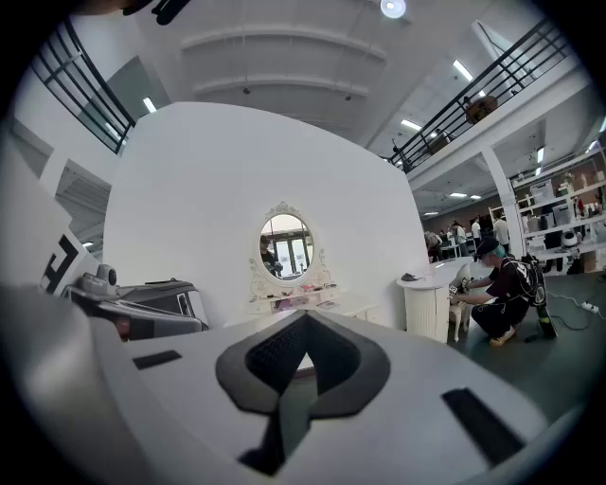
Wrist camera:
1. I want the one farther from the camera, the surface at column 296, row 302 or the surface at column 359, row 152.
the surface at column 359, row 152
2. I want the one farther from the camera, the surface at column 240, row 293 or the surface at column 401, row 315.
the surface at column 401, row 315
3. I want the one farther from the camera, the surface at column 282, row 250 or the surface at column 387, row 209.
the surface at column 387, row 209
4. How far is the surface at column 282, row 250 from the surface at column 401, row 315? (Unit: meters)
~1.46 metres
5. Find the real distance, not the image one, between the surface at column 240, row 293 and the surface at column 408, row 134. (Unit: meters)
~6.12 metres
